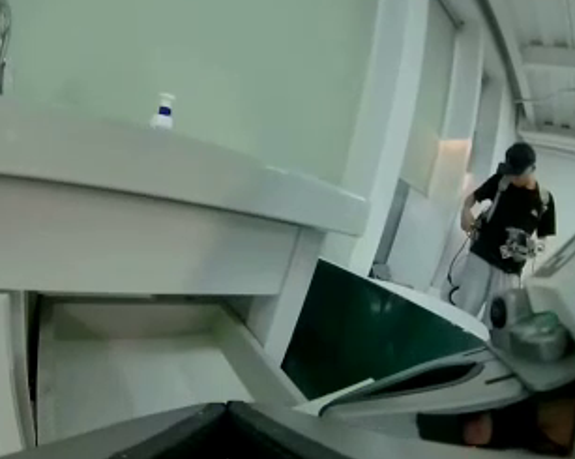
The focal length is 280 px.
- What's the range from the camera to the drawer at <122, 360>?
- 267 mm
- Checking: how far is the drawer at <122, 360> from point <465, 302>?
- 1751 mm
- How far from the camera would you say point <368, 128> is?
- 1244 mm
